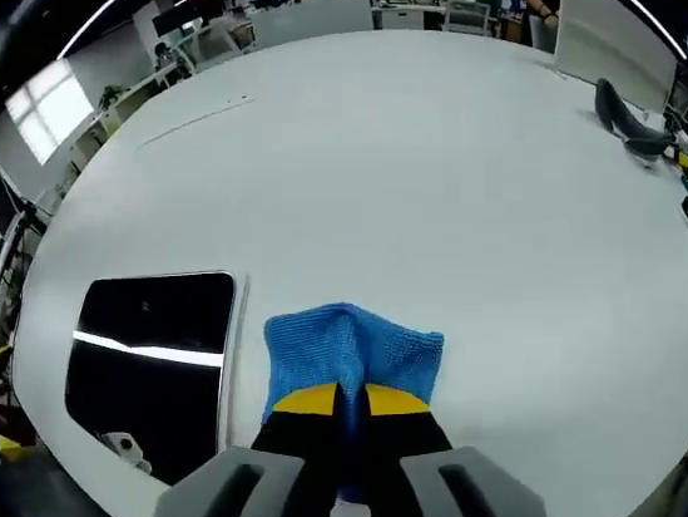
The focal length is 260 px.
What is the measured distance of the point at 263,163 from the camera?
0.809ft

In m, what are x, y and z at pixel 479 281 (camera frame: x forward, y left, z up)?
(0.150, -0.085, -0.014)

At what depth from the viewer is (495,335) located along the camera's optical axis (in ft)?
0.428

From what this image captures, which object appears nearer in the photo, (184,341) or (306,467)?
(306,467)

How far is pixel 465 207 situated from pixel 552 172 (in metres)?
0.135

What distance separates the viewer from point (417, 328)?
140 millimetres

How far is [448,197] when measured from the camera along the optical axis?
19.0cm

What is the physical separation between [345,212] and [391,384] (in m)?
0.126

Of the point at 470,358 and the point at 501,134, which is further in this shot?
the point at 501,134

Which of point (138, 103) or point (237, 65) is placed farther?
point (138, 103)

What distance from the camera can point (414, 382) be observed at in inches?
4.32

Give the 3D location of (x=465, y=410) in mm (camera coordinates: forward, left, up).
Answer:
(111, -65, -79)

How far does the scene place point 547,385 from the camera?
0.107m

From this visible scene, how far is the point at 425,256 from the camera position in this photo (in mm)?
164

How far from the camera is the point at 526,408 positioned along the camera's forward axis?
10.4 cm

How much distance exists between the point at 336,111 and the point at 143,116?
775 mm

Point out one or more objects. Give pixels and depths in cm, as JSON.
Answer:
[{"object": "cloth", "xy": [351, 353], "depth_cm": 11.2}]

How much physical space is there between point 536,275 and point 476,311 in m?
0.058
